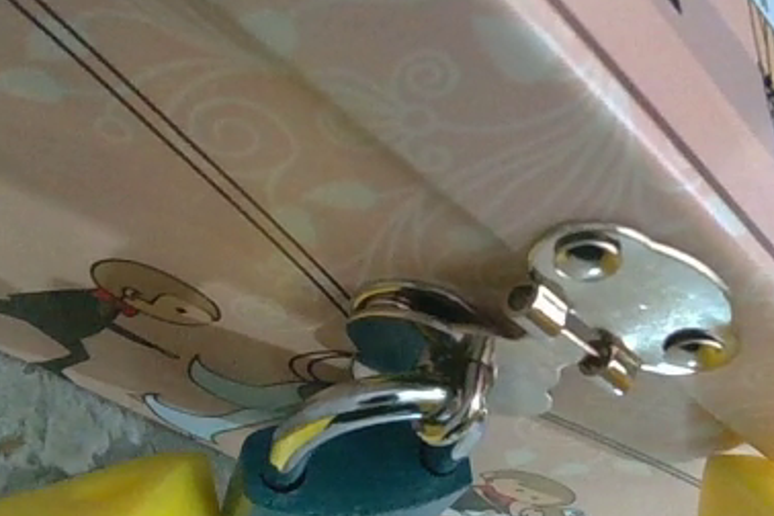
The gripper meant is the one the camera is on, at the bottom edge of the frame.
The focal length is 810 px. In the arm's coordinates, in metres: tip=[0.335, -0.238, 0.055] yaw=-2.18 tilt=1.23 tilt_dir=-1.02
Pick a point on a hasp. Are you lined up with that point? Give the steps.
Hasp: at (629, 308)
Where the gripper would land if lowered straight down: (457, 498)
Error right in the image ≈ -0.016 m, ignoring height (the point only appears right of the landing spot because of the viewpoint)
Error up in the image ≈ 0.007 m
Image right, in the arm's axes = (cos(yaw), sin(yaw)) = (cos(-2.18), sin(-2.18)) = (-0.572, -0.820)
Image up, in the arm's axes = (-sin(yaw), cos(yaw)) = (0.820, -0.572)
Move = error right × image right + error up × image up = -0.016 × (-0.572, -0.820) + 0.007 × (0.820, -0.572) = (0.015, 0.009) m
Goal = tip + move = (0.335, -0.238) + (0.015, 0.009) = (0.350, -0.229) m
Distance to move = √(0.015² + 0.009²) = 0.017 m
Lined up (within 0.02 m)? 0.017 < 0.02, so yes
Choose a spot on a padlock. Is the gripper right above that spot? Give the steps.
Padlock: at (338, 500)
Where the gripper would land if lowered straight down: (457, 498)
Error right in the image ≈ -0.016 m
Error up in the image ≈ -0.003 m
Image right, in the arm's axes = (cos(yaw), sin(yaw)) = (cos(-2.18), sin(-2.18)) = (-0.572, -0.820)
Image up, in the arm's axes = (-sin(yaw), cos(yaw)) = (0.820, -0.572)
Move = error right × image right + error up × image up = -0.016 × (-0.572, -0.820) + (-0.003) × (0.820, -0.572) = (0.007, 0.015) m
Goal = tip + move = (0.335, -0.238) + (0.007, 0.015) = (0.342, -0.223) m
Distance to move = √(0.007² + 0.015²) = 0.017 m
Lined up (within 0.02 m)? 0.017 < 0.02, so yes
